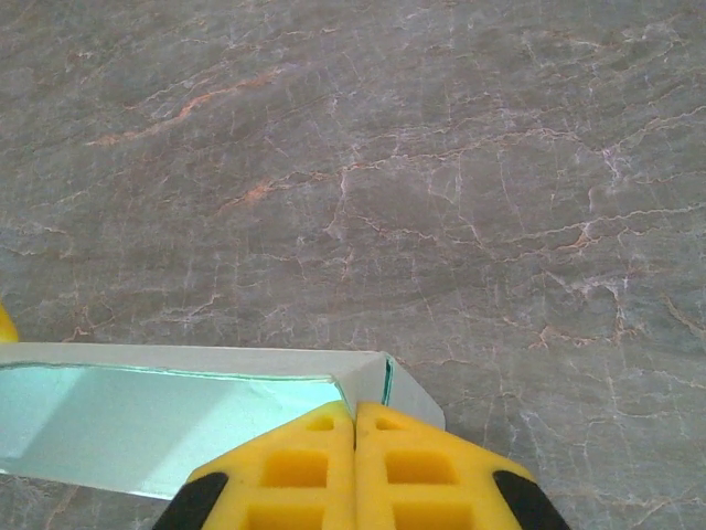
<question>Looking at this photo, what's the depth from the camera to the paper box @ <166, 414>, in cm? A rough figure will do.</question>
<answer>14 centimeters</answer>
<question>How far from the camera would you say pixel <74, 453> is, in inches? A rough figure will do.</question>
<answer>6 inches</answer>
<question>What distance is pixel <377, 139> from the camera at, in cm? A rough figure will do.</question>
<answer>27 centimeters</answer>
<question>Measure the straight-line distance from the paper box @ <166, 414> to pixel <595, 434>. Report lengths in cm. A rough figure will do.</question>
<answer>17 centimeters</answer>
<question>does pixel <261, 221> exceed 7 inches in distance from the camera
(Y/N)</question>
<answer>Y</answer>
